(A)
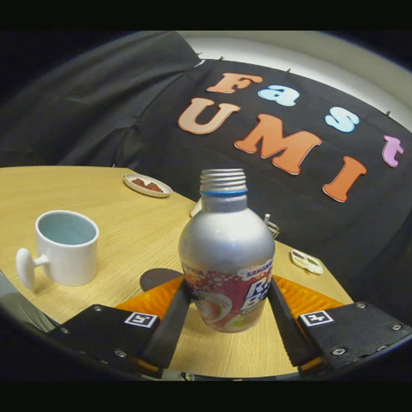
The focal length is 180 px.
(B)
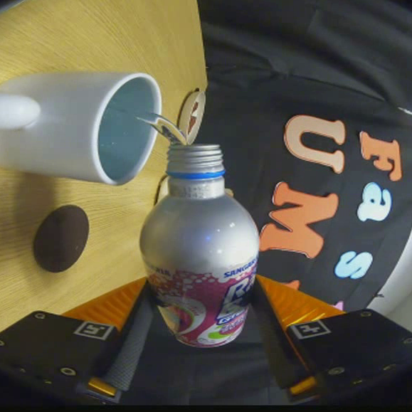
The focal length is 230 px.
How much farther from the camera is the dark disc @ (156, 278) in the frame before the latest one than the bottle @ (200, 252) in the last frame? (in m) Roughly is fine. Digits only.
0.18
